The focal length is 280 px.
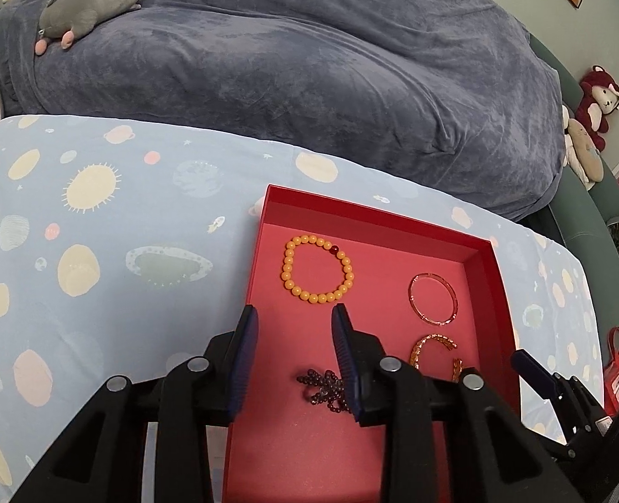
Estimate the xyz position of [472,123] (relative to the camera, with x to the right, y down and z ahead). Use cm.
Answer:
(50.3, -38.0, 68.5)

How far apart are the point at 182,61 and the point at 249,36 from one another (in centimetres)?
19.5

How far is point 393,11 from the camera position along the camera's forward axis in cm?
70.2

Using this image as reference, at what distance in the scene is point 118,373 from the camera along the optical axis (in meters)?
0.150

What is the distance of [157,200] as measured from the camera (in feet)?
0.750

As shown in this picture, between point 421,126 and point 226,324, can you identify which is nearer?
point 226,324

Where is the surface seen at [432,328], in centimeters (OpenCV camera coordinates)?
(11.7, 7.4, 24.1)

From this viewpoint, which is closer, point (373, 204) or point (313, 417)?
point (313, 417)

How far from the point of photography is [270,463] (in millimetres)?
152

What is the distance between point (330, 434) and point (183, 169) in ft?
0.890

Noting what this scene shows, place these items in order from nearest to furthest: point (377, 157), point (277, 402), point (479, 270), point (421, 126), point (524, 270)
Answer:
point (277, 402) → point (479, 270) → point (524, 270) → point (421, 126) → point (377, 157)

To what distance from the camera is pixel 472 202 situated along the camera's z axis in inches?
34.78

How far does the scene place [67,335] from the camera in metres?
0.147

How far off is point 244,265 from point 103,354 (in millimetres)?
136

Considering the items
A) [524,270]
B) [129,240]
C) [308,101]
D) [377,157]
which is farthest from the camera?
[377,157]

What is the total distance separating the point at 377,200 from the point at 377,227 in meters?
0.073

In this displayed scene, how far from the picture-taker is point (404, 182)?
340 millimetres

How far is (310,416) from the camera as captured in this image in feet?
0.580

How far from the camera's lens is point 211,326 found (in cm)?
19.1

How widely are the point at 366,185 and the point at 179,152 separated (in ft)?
0.703

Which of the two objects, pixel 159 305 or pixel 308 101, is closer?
pixel 159 305

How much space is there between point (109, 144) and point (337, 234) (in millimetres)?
273

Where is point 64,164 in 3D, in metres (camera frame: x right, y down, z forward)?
(-0.272, -0.094, 0.212)
